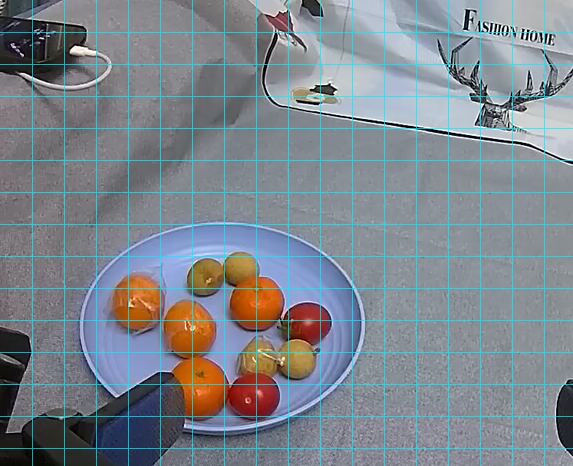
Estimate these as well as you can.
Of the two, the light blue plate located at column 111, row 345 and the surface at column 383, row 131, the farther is the surface at column 383, row 131.
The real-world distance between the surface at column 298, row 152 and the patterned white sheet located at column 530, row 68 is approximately 34.3 cm.
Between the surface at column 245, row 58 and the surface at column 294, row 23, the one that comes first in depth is the surface at column 245, row 58.
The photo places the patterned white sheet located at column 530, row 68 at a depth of 69.6 cm.
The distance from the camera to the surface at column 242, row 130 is 64.9 cm.
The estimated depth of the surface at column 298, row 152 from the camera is 62.6 cm.
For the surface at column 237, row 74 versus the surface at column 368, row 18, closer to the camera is the surface at column 237, row 74.
